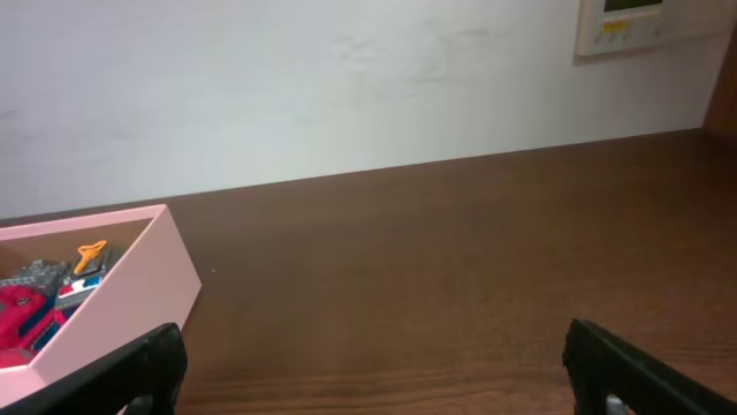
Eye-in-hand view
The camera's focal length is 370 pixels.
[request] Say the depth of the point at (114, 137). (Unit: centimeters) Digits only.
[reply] 59.3
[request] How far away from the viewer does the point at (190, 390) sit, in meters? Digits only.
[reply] 0.298
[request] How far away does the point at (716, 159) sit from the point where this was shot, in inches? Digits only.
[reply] 20.3
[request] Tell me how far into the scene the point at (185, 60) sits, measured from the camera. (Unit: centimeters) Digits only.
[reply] 54.5
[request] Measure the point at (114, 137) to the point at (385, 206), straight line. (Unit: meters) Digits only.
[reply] 0.449
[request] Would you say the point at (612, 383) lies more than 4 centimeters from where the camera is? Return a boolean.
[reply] true
